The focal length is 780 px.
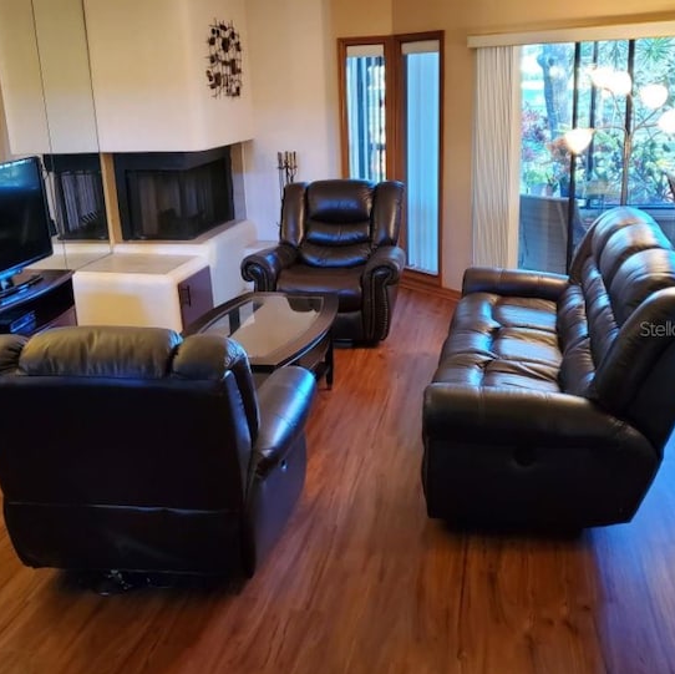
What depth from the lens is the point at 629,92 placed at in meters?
4.50

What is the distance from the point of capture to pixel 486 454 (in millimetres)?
2795

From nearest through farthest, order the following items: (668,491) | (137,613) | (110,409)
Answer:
(110,409) → (137,613) → (668,491)

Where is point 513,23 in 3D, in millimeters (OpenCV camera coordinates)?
(1224, -2181, 5402)

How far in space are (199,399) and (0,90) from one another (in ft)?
11.0

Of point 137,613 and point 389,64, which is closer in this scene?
point 137,613

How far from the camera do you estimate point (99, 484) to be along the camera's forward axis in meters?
2.44

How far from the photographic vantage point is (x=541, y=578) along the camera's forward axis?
9.12 feet

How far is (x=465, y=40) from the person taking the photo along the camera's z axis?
5754 mm

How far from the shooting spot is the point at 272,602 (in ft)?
8.86

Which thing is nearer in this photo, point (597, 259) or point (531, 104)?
point (597, 259)

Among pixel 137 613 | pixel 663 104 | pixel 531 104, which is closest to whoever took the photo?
pixel 137 613

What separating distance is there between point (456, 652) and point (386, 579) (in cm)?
42

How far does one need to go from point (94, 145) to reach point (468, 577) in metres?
4.28

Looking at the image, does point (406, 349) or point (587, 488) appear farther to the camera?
point (406, 349)

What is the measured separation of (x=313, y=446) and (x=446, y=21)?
12.0 ft

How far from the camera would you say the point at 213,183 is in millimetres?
6415

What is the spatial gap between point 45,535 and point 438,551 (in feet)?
4.63

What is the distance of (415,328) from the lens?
5.57m

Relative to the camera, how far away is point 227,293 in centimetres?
618

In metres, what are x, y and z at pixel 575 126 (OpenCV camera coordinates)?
(1.61, -1.42, 5.26)

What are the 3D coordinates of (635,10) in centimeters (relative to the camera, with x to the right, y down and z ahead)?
(179, -196, 467)

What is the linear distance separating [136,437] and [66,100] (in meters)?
3.83
